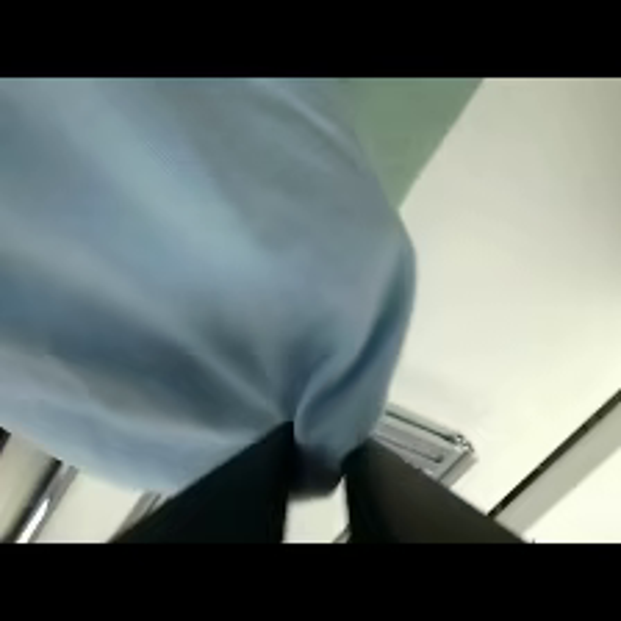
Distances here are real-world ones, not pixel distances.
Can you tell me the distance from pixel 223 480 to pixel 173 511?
0.62 inches

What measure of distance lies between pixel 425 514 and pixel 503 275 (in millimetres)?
228

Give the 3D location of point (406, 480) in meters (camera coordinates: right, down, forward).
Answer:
(0.026, 0.027, 0.125)

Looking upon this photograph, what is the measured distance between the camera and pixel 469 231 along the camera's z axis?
294mm

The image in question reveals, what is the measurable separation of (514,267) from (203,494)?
0.787 feet

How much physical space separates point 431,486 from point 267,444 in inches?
1.57

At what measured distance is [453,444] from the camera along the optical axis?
0.37m

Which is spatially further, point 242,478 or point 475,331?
point 475,331

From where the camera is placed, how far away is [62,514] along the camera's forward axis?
0.43 meters

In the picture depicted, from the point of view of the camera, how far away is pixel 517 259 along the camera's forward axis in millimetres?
305

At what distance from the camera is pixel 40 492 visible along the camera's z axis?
414mm

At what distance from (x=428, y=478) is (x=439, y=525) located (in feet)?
0.07

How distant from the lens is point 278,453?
14.5 centimetres

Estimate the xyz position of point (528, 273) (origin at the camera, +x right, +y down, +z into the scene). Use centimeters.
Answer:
(12.5, -3.5, 31.0)

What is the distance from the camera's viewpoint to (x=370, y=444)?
5.69 inches

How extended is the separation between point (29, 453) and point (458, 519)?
0.34 meters

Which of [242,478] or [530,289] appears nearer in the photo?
[242,478]

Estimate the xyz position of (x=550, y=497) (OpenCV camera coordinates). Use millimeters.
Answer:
(173, 95, 396)

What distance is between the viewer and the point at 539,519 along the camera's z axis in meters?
0.41

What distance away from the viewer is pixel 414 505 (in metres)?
0.11
